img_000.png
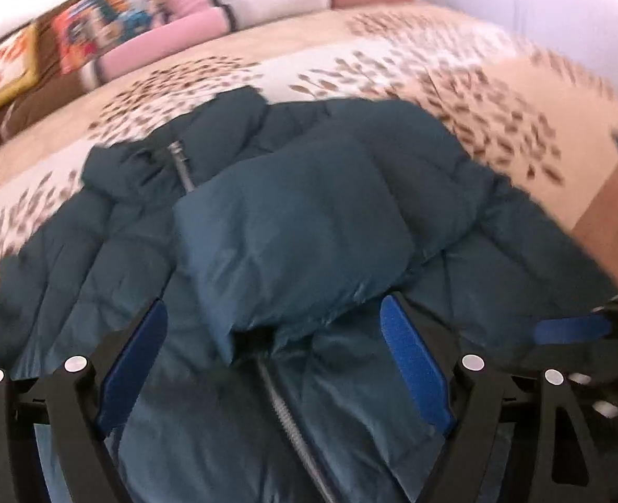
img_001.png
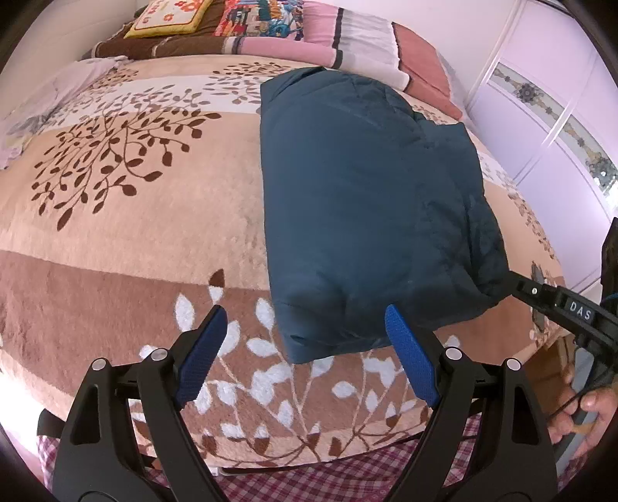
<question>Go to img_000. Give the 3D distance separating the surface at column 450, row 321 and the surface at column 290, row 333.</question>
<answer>Around 115 millimeters.</answer>
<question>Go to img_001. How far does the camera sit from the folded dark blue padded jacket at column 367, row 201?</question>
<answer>157 millimeters.</answer>
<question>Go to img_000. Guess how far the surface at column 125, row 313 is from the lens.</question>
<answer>About 246 millimeters.</answer>
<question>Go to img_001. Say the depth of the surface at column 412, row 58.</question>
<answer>I'd say 856 millimeters.</answer>
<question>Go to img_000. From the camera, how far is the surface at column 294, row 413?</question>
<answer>It's 183 millimeters away.</answer>
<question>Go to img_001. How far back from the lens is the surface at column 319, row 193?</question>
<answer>I'd say 164 millimeters.</answer>
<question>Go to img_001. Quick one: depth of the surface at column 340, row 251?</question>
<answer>The depth is 148 millimeters.</answer>
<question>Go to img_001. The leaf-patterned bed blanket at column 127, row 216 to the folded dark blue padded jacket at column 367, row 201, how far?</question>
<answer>Roughly 242 millimeters.</answer>
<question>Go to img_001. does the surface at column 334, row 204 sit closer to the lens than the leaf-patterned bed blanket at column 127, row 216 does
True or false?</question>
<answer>True</answer>
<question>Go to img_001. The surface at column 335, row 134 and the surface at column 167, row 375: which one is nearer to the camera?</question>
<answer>The surface at column 167, row 375 is nearer the lens.</answer>
